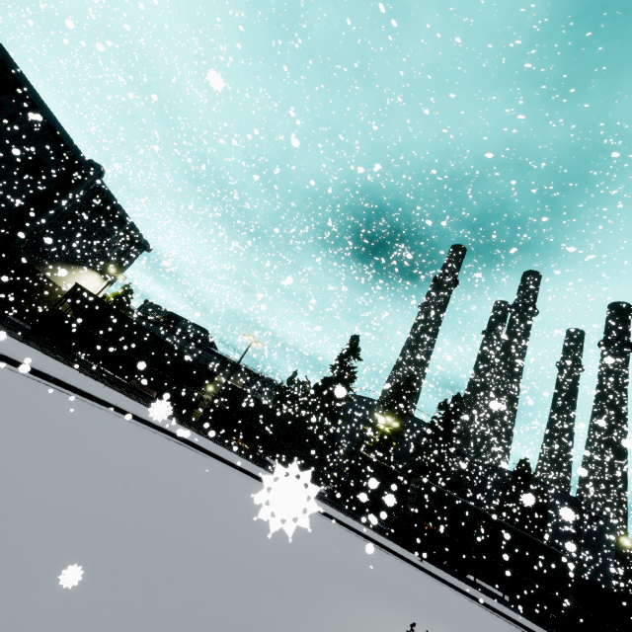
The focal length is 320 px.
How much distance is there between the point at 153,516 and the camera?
456cm

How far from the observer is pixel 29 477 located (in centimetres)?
366

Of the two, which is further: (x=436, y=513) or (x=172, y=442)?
(x=436, y=513)

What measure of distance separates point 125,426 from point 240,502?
464 centimetres

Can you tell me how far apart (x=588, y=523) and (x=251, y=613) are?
51890mm

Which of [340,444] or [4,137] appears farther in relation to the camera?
[340,444]

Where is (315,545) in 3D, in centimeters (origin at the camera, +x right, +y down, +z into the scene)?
(-1, 641, 883)

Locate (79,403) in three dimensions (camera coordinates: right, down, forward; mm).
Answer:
(-7250, 2679, 9688)

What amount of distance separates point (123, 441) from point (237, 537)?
4206 millimetres

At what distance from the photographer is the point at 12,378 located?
793cm

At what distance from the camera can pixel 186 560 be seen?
3.83 metres

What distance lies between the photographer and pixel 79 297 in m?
21.9

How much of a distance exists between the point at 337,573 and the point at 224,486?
4.21 meters

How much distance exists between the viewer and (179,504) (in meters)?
5.75

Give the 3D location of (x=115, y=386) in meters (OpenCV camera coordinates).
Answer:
(-12.55, 4.41, 19.73)

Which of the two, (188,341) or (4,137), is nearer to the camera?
(4,137)

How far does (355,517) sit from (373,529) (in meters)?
2.22

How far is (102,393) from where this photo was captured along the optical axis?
12.5m

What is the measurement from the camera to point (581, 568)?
115ft

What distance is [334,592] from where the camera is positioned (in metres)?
5.82

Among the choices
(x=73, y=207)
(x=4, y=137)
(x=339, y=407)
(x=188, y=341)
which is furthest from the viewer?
(x=339, y=407)

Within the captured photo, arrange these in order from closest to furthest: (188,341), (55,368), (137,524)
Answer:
(137,524)
(55,368)
(188,341)

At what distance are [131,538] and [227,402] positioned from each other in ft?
81.4
